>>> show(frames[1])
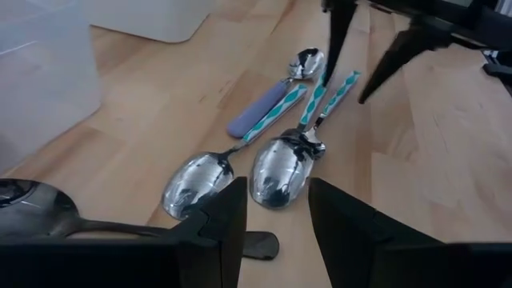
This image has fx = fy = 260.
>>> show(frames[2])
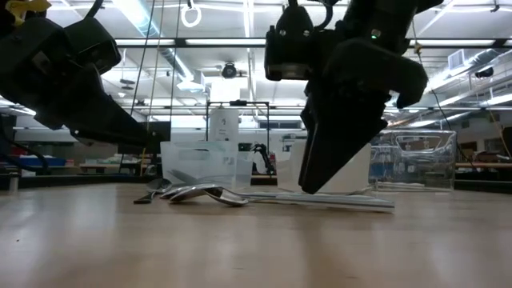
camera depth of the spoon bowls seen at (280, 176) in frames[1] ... 17.9 cm.
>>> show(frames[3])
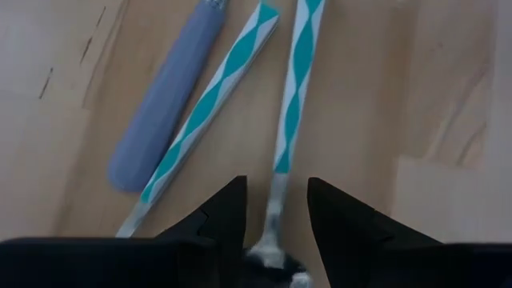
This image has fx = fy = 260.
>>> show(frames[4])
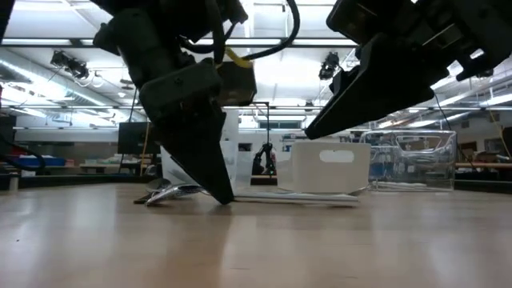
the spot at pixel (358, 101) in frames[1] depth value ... 27.5 cm.
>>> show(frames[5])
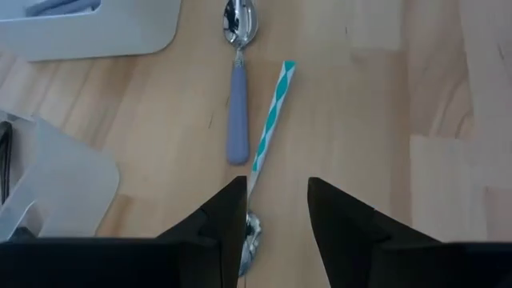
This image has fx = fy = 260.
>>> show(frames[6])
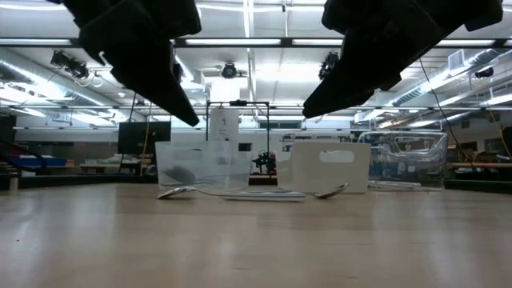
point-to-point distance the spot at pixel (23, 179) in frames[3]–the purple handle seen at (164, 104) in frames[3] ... 6.2 cm.
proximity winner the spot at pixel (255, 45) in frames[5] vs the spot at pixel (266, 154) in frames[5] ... The spot at pixel (266, 154) in frames[5].
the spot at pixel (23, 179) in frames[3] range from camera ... 10.1 cm.
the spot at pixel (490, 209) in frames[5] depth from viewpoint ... 17.1 cm.
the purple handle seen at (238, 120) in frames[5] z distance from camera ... 21.3 cm.
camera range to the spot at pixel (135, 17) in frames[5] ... 21.7 cm.
